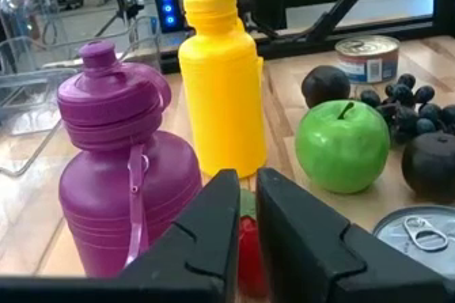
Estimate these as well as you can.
What's the along-axis gap between the gripper tips and the yellow bottle at 220,61?
27.9 cm

What is the vertical displacement of the red strawberry at 250,265 from the gripper axis in the gripper's own frame?
14.1 cm down

Where does the purple bottle at 129,182 sit laterally compared with the fingertips?
4.5 cm to the left

Give me the side offset to the green apple at 344,139, measured from the fingertips.
10.1 cm to the right

I'm aiming for the red strawberry at 250,265: left or right from here?
right

